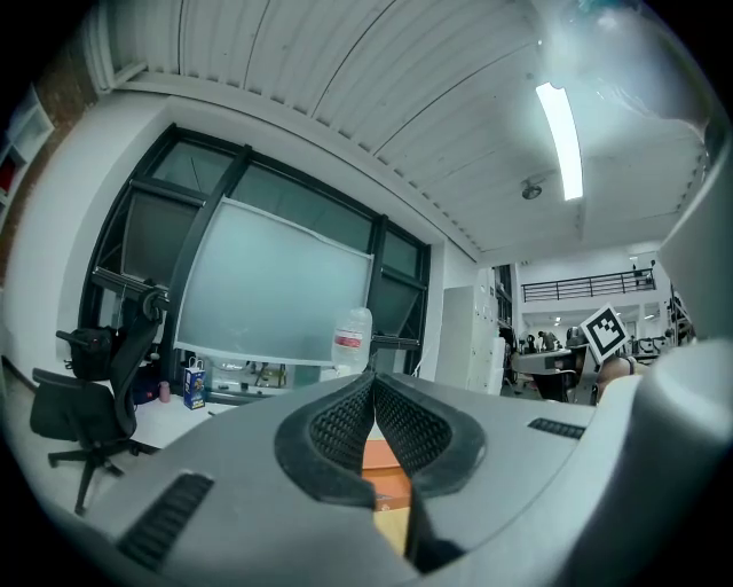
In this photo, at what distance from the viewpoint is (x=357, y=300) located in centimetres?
184.1

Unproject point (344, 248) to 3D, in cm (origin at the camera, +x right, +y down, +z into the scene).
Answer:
(-25.6, -45.9, 177.3)

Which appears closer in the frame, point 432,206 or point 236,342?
point 236,342

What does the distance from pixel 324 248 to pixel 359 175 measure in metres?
0.792

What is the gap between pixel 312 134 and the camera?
46.68 inches

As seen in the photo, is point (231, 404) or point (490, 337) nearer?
point (231, 404)

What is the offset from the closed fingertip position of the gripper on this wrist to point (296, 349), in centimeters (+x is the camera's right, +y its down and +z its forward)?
(-64.9, 45.2, 131.7)

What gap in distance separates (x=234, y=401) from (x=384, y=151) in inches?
103.20

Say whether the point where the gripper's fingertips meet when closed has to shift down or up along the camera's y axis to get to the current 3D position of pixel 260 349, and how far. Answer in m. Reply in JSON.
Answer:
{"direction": "down", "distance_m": 0.416}

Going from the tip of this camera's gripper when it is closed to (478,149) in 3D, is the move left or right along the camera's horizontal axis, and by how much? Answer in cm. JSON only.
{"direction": "right", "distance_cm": 102.6}

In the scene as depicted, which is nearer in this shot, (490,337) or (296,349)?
(296,349)

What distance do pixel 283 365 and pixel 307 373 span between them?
0.832 ft

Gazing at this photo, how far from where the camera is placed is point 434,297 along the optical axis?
2267 mm

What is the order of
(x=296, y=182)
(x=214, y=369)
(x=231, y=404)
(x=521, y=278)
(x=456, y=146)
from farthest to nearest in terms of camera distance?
(x=521, y=278), (x=296, y=182), (x=456, y=146), (x=214, y=369), (x=231, y=404)

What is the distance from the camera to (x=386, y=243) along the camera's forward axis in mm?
2212

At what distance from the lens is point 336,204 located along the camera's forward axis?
6.007 feet

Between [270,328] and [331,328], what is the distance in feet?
1.838

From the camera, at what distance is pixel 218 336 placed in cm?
106.8

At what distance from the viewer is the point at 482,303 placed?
1954 mm

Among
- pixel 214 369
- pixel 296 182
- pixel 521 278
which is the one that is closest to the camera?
pixel 214 369

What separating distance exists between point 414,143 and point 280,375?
8.271 ft

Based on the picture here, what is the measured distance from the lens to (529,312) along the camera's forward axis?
608.3cm

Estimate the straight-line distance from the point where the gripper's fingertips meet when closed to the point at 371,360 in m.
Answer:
2.305

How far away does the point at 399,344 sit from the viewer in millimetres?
2028

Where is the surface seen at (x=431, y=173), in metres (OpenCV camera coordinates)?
(0.689, -1.306, 1.635)

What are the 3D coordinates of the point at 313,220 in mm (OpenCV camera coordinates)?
(-572, -737, 1672)

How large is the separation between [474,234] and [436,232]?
849 millimetres
